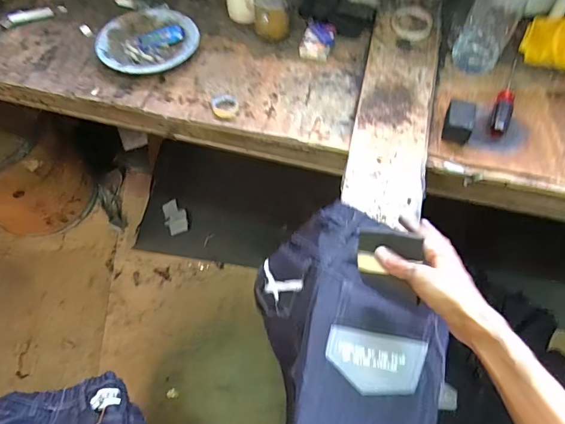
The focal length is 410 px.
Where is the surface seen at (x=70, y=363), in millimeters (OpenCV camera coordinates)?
(-720, 515, 1405)

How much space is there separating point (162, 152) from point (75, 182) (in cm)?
33.8

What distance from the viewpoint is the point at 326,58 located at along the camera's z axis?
0.85 metres

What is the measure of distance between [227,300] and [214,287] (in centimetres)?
7.2

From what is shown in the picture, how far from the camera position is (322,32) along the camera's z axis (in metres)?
0.87

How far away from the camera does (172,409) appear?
1.32 metres

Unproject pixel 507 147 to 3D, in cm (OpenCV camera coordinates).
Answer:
(39.7, -11.4, 73.0)

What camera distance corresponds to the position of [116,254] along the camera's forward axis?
1585 millimetres

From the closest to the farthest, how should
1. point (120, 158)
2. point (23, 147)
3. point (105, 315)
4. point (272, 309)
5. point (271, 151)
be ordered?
point (272, 309) → point (271, 151) → point (23, 147) → point (105, 315) → point (120, 158)

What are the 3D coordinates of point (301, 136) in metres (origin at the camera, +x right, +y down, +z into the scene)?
(0.035, -0.135, 0.745)

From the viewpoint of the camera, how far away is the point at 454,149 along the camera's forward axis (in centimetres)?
72.5

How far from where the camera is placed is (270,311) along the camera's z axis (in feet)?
2.21

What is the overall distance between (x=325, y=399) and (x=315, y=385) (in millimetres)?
19

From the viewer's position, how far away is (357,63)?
855 mm

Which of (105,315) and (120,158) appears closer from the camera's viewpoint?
(105,315)

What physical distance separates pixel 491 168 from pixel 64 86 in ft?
2.63

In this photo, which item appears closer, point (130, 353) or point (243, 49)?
point (243, 49)

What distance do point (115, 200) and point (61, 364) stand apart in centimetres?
64.0

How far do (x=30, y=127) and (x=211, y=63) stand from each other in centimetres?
79.2

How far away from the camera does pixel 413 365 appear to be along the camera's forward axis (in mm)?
504

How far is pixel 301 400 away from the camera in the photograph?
19.40 inches

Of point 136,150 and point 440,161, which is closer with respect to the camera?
point 440,161

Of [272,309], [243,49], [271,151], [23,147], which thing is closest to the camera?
[272,309]
